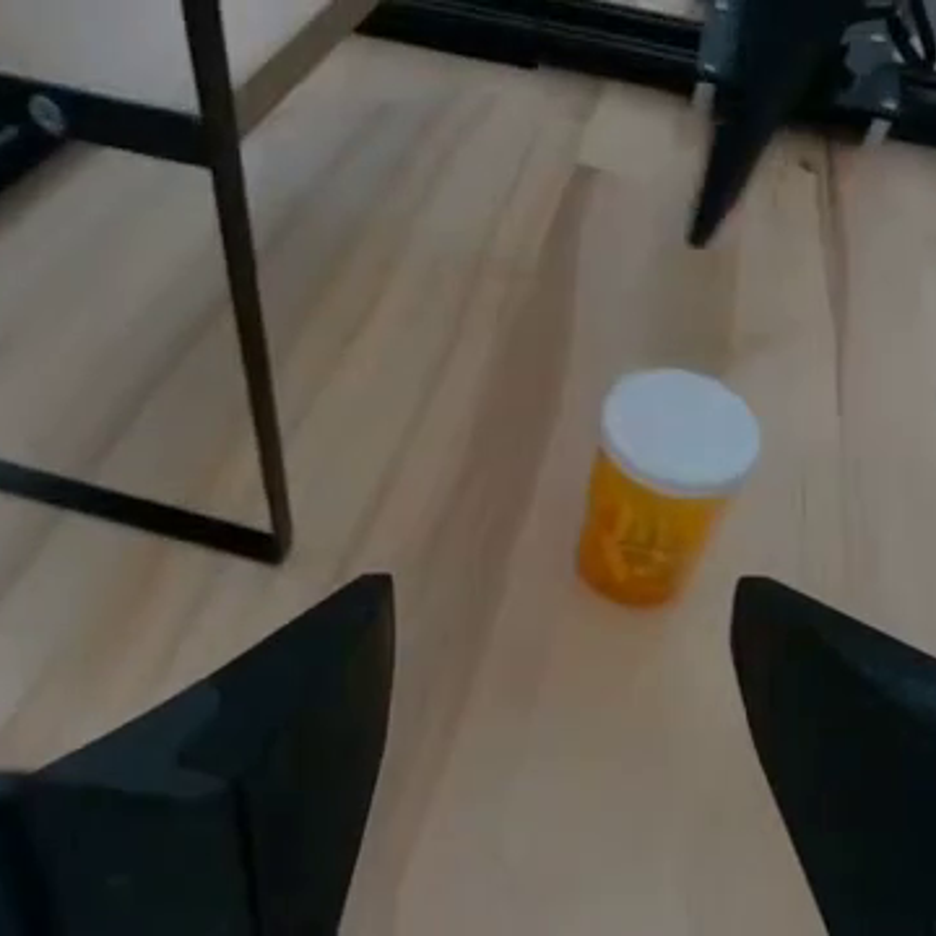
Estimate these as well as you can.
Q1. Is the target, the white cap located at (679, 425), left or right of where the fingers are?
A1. Looks like right.

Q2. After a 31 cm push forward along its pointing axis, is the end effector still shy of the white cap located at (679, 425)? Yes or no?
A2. No

